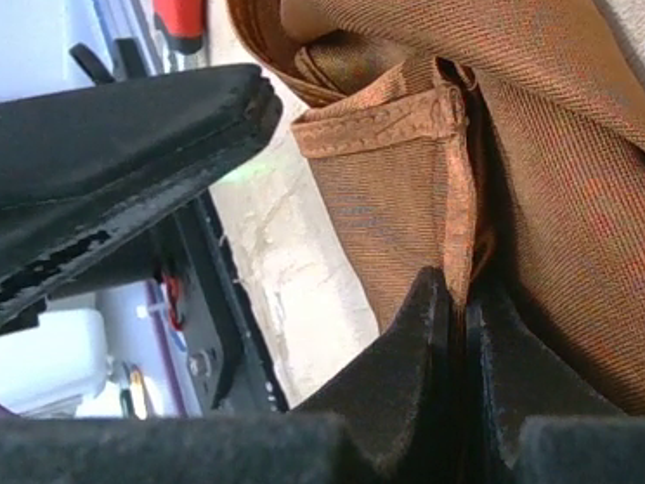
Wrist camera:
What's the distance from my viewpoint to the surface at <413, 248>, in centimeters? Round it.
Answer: Roughly 14 centimeters from the viewpoint.
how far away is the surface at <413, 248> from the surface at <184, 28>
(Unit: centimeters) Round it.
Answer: Approximately 19 centimeters.
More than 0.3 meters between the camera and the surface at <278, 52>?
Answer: no
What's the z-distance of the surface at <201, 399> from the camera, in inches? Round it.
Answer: About 16 inches from the camera.
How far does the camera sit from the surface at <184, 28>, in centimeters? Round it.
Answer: Looks like 30 centimeters.
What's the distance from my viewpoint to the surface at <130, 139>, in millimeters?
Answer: 107 millimeters, roughly.
